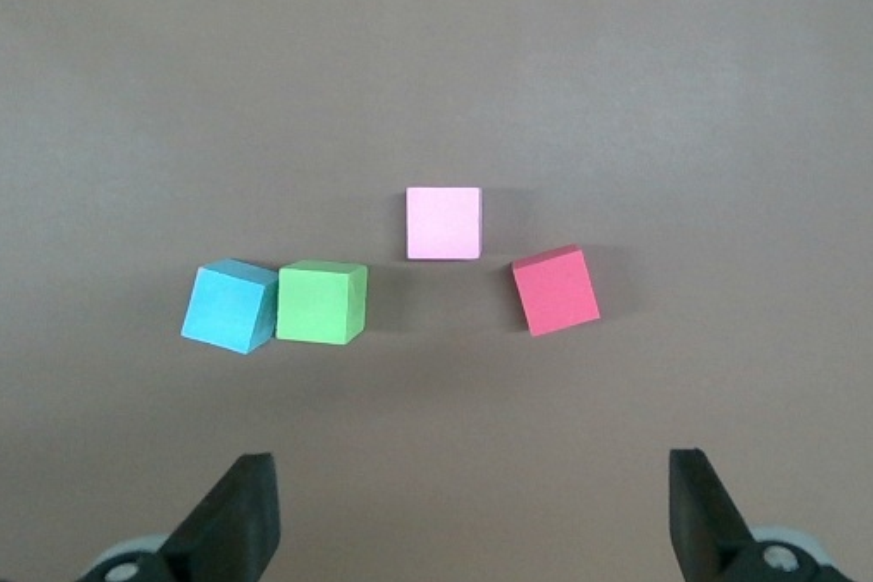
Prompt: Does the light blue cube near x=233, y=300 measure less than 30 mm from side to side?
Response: No

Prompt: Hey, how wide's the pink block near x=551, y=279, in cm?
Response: 5.9 cm

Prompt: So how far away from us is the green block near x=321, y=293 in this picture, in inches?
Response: 21.8 in

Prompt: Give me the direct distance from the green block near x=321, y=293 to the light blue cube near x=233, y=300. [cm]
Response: 7.5 cm

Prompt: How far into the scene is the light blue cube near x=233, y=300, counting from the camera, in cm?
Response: 55.6 cm

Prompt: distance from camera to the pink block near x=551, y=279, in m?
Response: 0.556 m

